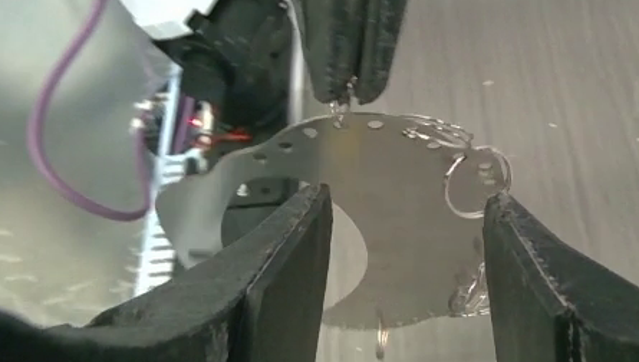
Prompt: Can you measure pixel (556,102) to pixel (539,191)?
a. 14.8 cm
b. 8.7 cm
c. 43.5 cm
d. 25.4 cm
Response: b

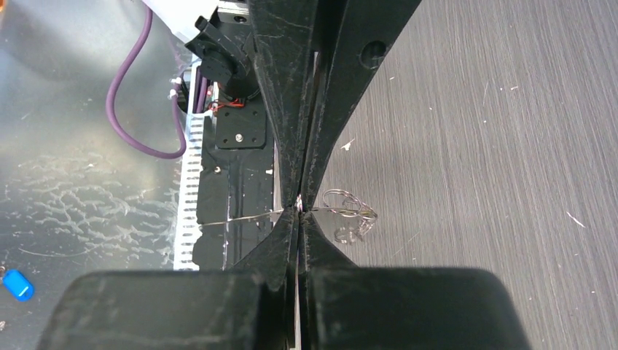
Prompt: Can you measure pixel (484,108) to pixel (168,242)?
a. 100.2 cm
b. 9.7 cm
c. 21.1 cm
d. 46.0 cm
Response: d

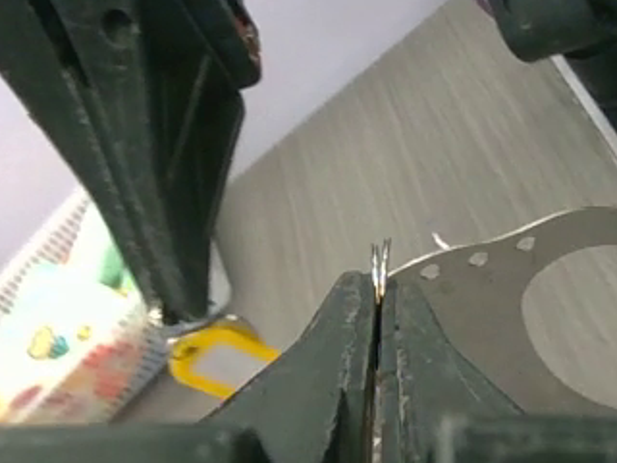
Prompt: Can you measure pixel (342,244) to pixel (346,446)?
a. 68.2 cm
b. 143.2 cm
c. 32.5 cm
d. 15.5 cm
Response: a

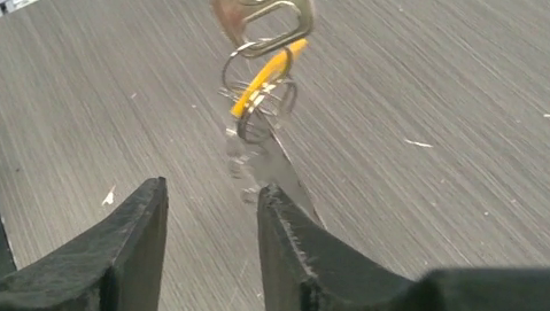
Prompt: Can you measure pixel (349,293) to pixel (320,135)?
a. 140.3 cm
b. 76.6 cm
c. 41.8 cm
Response: c

